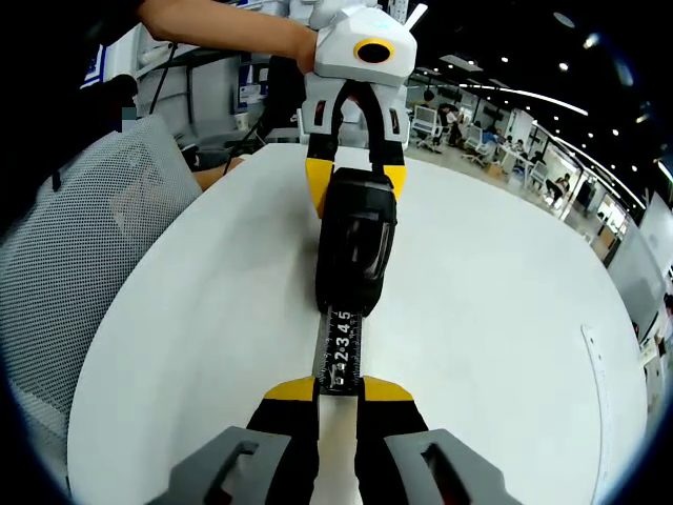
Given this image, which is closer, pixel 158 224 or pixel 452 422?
pixel 452 422

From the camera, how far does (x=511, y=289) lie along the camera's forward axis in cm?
20.1

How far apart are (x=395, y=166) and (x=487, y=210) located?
11.52 inches

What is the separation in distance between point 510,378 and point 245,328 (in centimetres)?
21.2

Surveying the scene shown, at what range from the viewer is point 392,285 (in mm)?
191

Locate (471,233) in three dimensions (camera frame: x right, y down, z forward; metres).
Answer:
(0.185, -0.050, 0.272)

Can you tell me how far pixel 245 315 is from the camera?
6.04 inches

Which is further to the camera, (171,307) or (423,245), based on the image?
(423,245)

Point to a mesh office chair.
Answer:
(96, 274)

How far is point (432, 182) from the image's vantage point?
393 millimetres

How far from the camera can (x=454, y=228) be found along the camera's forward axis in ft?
0.888

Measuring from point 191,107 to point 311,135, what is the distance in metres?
2.349

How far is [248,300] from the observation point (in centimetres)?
16.4

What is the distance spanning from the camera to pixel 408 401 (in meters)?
0.075

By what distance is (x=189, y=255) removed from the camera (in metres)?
0.190

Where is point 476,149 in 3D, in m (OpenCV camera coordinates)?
(2.825, -2.447, 3.474)

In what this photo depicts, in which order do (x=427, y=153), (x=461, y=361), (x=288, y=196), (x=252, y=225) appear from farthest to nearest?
1. (x=427, y=153)
2. (x=288, y=196)
3. (x=252, y=225)
4. (x=461, y=361)

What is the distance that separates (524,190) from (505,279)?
179.42 inches
